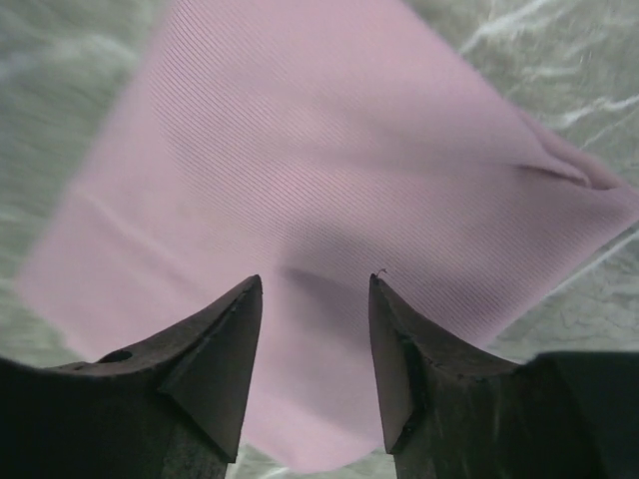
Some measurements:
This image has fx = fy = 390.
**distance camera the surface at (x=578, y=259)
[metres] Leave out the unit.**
0.14

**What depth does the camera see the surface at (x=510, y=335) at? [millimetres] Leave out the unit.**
187

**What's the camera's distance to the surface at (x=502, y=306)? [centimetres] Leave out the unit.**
15

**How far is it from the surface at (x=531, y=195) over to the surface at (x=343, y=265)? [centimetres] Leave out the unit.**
7

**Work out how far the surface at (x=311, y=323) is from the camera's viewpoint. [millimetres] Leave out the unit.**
170

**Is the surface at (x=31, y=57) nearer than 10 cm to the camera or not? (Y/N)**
N

